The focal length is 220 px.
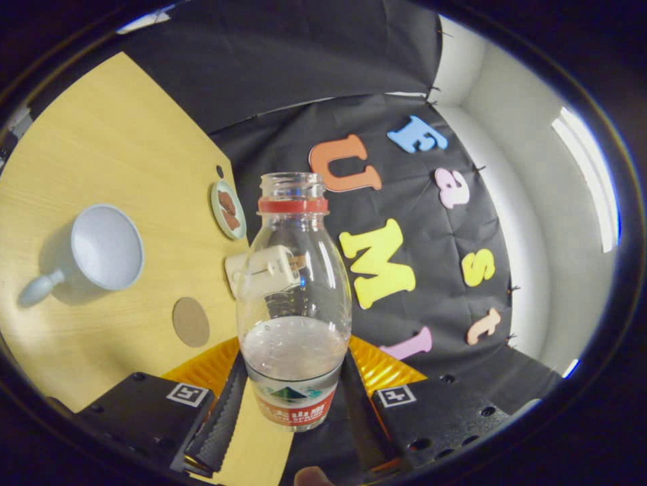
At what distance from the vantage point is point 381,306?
2.823ft

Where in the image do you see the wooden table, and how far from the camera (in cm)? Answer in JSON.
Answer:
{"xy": [125, 156], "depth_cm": 24.8}

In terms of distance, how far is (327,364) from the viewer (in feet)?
0.31

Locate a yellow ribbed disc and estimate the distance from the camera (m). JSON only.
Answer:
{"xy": [381, 368], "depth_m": 0.094}

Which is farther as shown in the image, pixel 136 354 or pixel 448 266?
pixel 448 266

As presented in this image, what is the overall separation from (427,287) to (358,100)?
121.4cm

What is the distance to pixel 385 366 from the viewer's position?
9.6 cm

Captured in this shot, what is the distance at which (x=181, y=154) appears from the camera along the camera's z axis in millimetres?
453

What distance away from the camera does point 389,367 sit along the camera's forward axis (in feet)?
0.31

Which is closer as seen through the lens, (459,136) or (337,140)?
(337,140)

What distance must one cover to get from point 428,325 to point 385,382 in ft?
3.21

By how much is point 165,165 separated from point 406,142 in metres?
1.14

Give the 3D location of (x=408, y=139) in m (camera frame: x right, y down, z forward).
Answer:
(0.500, -0.665, 1.054)

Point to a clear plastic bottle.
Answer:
(292,298)

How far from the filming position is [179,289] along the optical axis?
0.31 metres

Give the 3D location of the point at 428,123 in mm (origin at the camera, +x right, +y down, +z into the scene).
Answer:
(709, -877, 1109)

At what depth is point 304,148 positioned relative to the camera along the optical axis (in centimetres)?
95.8

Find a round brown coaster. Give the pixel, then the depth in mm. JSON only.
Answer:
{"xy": [191, 322], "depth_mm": 304}

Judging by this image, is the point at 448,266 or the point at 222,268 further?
the point at 448,266

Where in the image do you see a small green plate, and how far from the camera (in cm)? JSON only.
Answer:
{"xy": [227, 209], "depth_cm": 59.0}

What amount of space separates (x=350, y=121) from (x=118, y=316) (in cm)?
126.9

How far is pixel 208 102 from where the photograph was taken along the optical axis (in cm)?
71.0

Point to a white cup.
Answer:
(102, 250)
